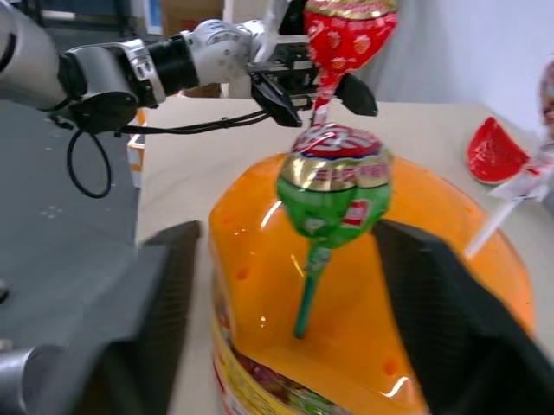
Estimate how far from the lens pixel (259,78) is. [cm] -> 31.4
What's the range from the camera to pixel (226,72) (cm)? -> 35.9
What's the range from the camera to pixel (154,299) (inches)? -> 2.6
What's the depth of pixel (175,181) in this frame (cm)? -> 50.5
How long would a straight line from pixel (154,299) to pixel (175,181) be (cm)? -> 46.0
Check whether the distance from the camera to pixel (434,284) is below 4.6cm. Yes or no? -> No.
